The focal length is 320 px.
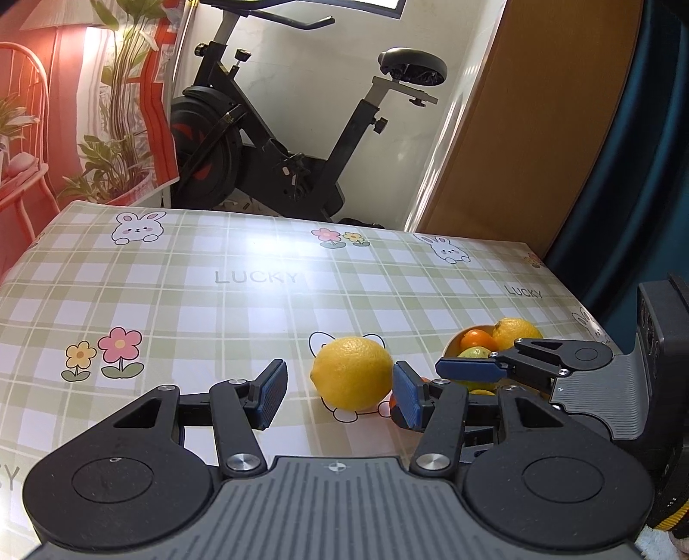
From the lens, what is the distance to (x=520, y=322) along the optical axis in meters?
0.297

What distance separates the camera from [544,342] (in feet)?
0.662

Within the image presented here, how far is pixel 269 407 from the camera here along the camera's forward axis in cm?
10.8

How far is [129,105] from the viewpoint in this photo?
0.717 m

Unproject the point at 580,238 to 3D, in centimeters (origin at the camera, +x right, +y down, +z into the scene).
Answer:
(54.4, -11.8, 56.4)

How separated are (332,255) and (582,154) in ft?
1.948

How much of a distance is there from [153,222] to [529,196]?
27.76 inches

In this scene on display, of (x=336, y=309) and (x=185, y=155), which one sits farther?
(x=185, y=155)

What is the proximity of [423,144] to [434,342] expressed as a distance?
1.115m

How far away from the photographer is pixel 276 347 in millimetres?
271

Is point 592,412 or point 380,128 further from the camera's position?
point 380,128

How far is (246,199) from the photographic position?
1210 millimetres

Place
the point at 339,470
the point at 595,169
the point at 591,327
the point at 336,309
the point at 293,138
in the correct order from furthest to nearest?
the point at 293,138 → the point at 595,169 → the point at 591,327 → the point at 336,309 → the point at 339,470

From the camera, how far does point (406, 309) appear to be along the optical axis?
0.356 metres

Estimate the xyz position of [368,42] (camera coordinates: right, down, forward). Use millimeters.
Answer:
(117, -926, 934)

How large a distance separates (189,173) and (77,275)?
931 mm

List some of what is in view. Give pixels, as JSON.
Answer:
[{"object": "green fruit", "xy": [473, 353]}]

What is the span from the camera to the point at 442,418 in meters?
0.078
